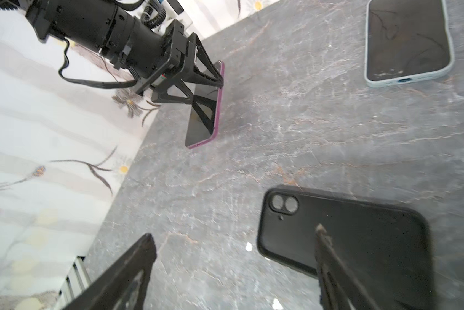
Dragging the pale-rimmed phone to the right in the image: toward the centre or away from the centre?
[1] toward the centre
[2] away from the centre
[2]
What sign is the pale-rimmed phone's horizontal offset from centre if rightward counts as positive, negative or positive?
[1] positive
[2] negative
[1]
